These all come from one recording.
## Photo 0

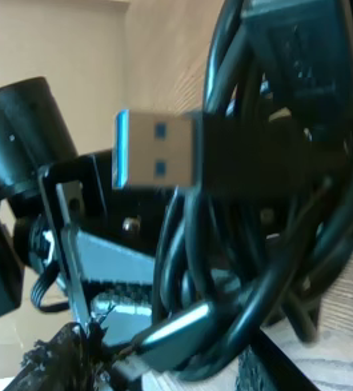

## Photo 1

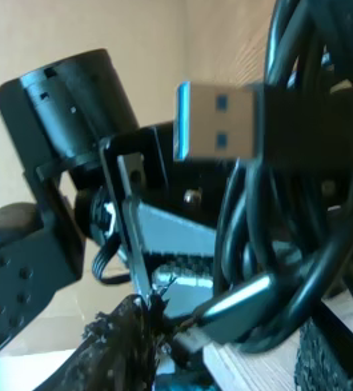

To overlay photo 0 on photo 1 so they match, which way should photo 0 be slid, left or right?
Right.

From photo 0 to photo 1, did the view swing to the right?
No.

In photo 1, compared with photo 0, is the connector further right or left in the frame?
Right.

